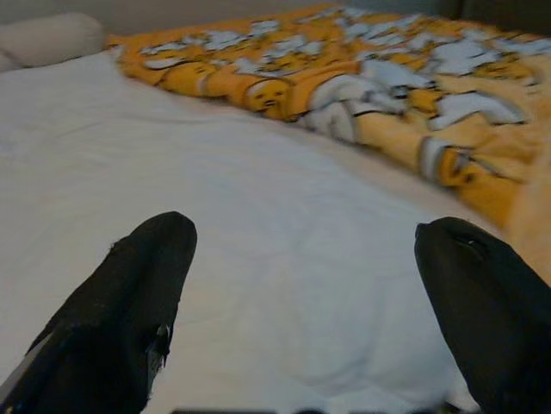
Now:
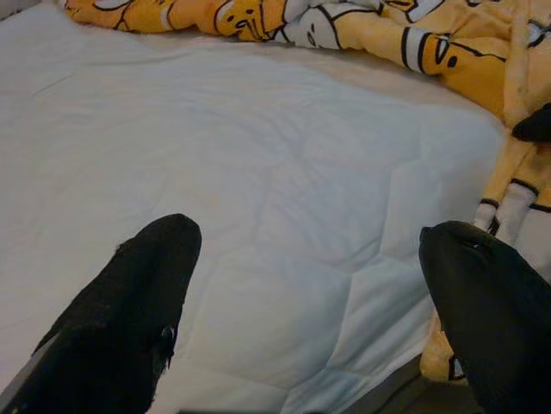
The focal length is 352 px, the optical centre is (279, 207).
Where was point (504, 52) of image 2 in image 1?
[525, 176]
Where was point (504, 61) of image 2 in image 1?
[522, 188]
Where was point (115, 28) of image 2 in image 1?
[155, 85]
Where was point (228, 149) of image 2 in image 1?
[227, 226]
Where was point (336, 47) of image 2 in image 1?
[353, 141]
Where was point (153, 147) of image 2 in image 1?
[155, 208]
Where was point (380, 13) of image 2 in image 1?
[401, 117]
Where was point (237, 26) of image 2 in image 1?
[264, 104]
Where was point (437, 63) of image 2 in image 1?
[452, 177]
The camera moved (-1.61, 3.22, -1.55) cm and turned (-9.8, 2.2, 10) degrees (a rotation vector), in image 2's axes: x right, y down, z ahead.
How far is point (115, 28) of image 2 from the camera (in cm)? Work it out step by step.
Same point in image 1: (155, 85)
Lens distortion: small
With the camera's turn undone = (155, 85) rotated by (9.8, -2.2, -10) degrees = (103, 38)
Disparity in x = 103 − 115 = -12 px
Pixels from centre = 103 − 279 = -176 px
Depth = (focal length × move right − pixels from centre × move ahead) ÷ disparity = (352 × (-1.61) − (-176) × (-1.55)) ÷ (-12) = (-566.72 − 272.8) ÷ (-12) = -839.52 ÷ (-12) = 70.0 cm
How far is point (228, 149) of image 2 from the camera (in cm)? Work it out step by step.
Same point in image 1: (227, 226)
Lens distortion: small
With the camera's turn undone = (227, 226) rotated by (9.8, -2.2, -10) degrees = (212, 176)
Disparity in y = 176 − 149 = 27 px
Pixels from centre = 176 − 207 = -31 px
Depth = (focal length × move down − pixels from centre × move ahead) ÷ disparity = (352 × 3.22 − (-31) × (-1.55)) ÷ 27 = (1133.44 − 48.05) ÷ 27 = 1085.39 ÷ 27 = 40.2 cm
